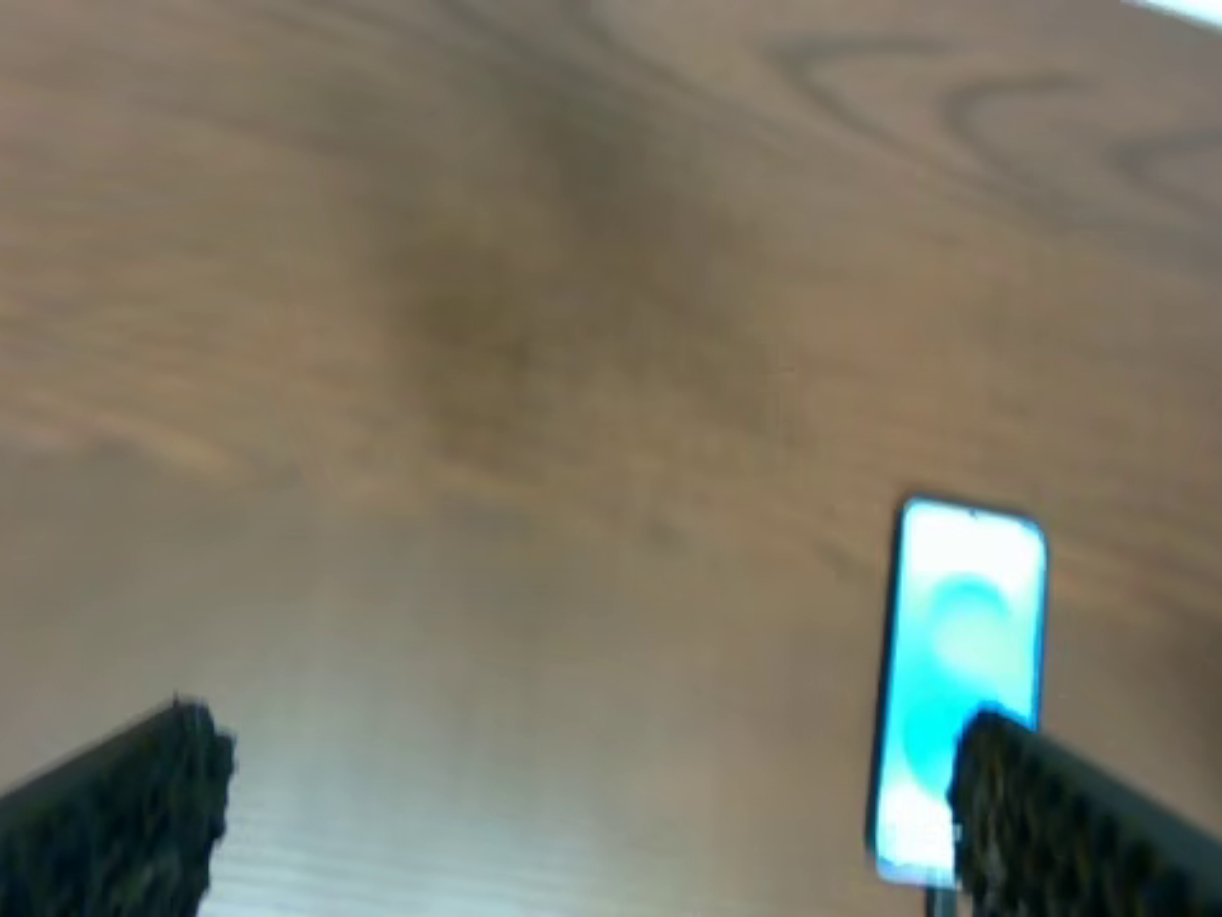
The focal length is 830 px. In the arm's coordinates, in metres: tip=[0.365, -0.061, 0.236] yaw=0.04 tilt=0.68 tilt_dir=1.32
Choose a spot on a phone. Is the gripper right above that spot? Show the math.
Phone: at (966, 597)
Going straight down, the gripper lands at: (452, 653)
Error right in the picture ≈ 0.228 m
Error up in the picture ≈ 0.025 m
Picture right, in the arm's axes = (cos(yaw), sin(yaw)) = (cos(0.04), sin(0.04)) = (0.999, 0.040)
Picture up, in the arm's axes = (-sin(yaw), cos(yaw)) = (-0.040, 0.999)
Move = error right × picture right + error up × picture up = 0.228 × (0.999, 0.040) + 0.025 × (-0.040, 0.999) = (0.227, 0.034) m
Goal = tip + move = (0.365, -0.061) + (0.227, 0.034) = (0.592, -0.027) m
Distance to move = √(0.227² + 0.034²) = 0.230 m
Lined up (within 0.02 m)? 0.230 ≥ 0.02, so no
